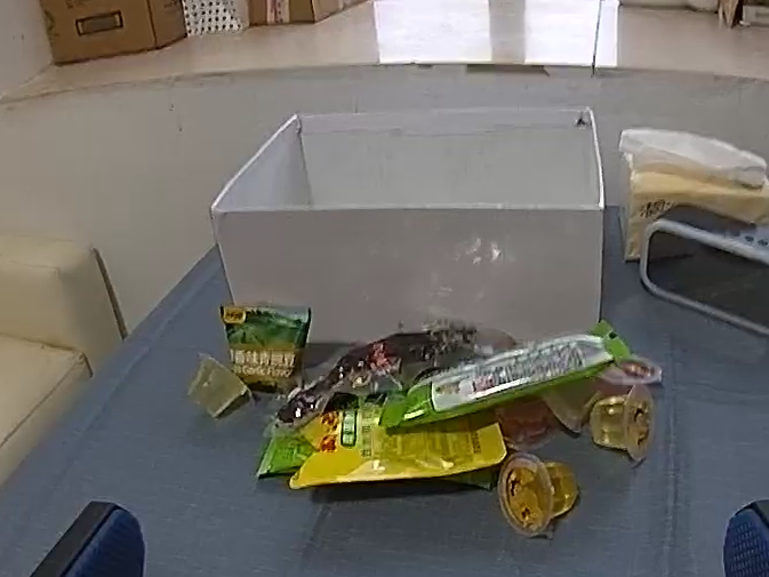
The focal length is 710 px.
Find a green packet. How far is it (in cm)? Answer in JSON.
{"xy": [526, 370], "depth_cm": 40.4}
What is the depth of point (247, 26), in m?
1.057
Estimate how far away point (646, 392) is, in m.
0.431
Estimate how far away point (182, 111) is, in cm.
86.1
